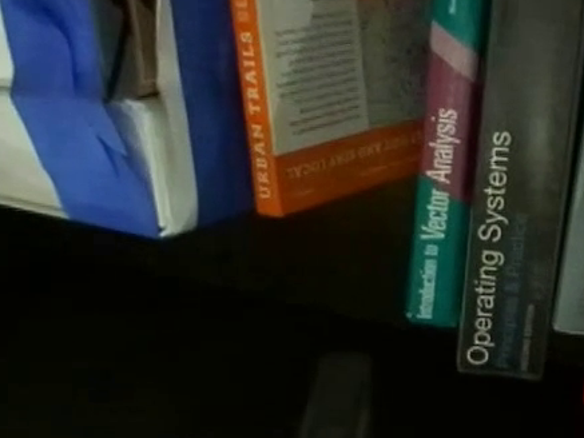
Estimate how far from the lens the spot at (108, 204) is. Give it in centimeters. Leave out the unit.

41.1

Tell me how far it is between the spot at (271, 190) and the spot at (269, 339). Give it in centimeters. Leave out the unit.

25.4

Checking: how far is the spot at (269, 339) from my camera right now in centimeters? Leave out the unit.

63.0

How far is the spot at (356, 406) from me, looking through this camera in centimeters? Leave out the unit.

13.7

